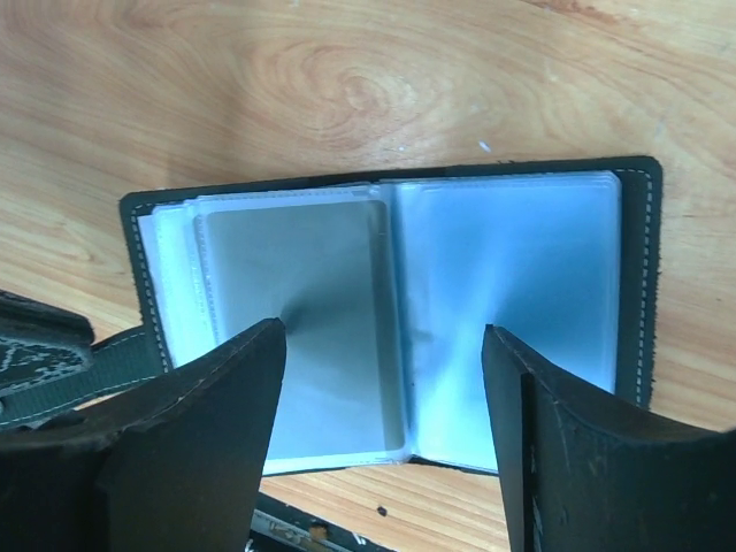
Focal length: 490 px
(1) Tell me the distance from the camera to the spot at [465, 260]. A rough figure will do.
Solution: 14 centimeters
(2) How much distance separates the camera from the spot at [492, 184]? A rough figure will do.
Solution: 14 centimeters
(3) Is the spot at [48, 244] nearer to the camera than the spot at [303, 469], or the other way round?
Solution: the spot at [303, 469]
